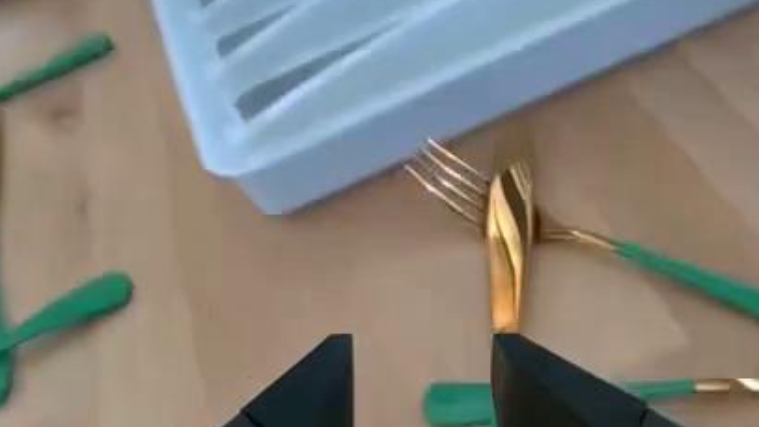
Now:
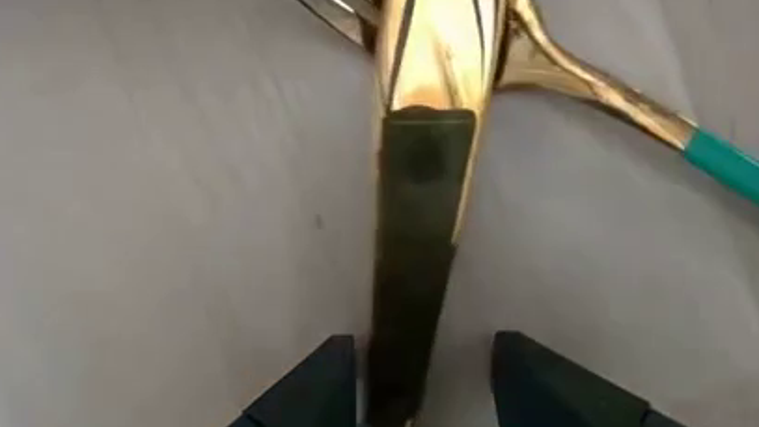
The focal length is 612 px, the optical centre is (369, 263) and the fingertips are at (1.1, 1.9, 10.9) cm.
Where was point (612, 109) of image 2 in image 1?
[584, 240]
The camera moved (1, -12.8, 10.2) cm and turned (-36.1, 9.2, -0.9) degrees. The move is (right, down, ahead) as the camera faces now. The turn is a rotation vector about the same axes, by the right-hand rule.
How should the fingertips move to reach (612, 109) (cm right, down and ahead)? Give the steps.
In image 1: (584, 240)
Lens distortion: small
With the camera's turn undone = (584, 240) rotated by (36.1, -9.2, 0.9) degrees = (520, -203)
Disparity in y = -203 - 109 = -312 px
Pixels from centre = -203 - 263 = -466 px
Depth = (focal length * move down - pixels from centre * move ahead) / disparity = (612 * (-12.8) - (-466) * 10.2) / (-312) = (-7833.6 - (-4753.2)) / (-312) = -3080.4 / (-312) = 9.9 cm
Right of the camera = (x - centre x) * depth / focal length = (612 - 369) * 9.9 / 612 = 3.9 cm
Down from the camera = (y - centre y) * depth / focal length = (109 - 263) * 9.9 / 612 = -2.5 cm
Offset = (right, down, depth) - fingertips = (3.9, -2.5, 9.9) - (1.1, 1.9, 10.9) = (2.8, -4.4, -1.0) cm
Is that point where the fingertips would close? no
